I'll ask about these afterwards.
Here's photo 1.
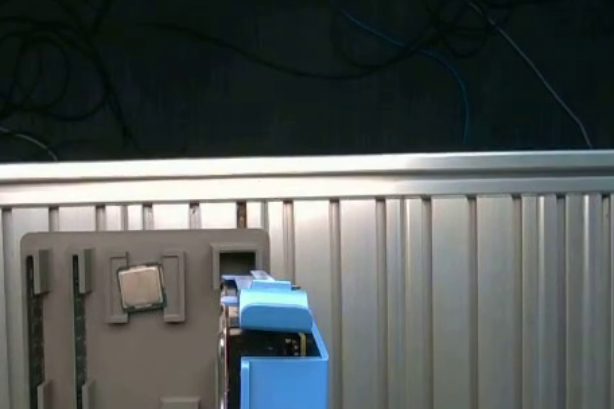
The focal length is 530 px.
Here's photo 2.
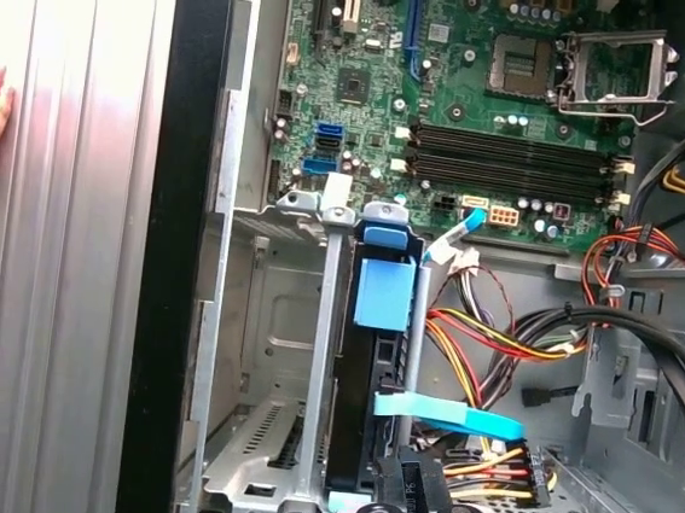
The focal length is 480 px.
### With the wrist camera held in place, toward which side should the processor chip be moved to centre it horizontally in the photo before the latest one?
right

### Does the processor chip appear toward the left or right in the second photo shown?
right

